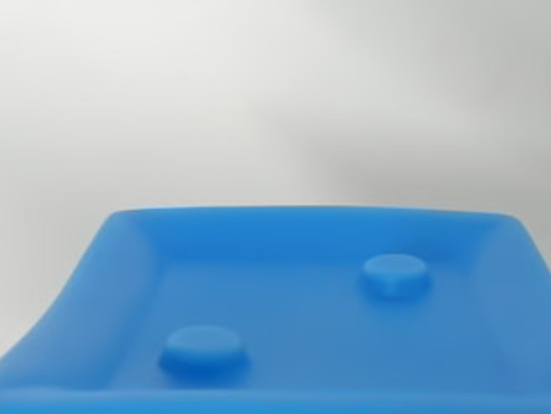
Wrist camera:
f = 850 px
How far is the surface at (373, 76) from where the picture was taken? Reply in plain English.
The range from the camera to the surface at (373, 76) is 0.182 m.
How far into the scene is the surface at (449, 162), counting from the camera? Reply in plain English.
In camera coordinates, the surface at (449, 162) has a depth of 0.186 m.
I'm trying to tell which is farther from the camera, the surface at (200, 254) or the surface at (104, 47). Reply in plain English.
Of the pair the surface at (200, 254) and the surface at (104, 47), the one farther out is the surface at (104, 47).
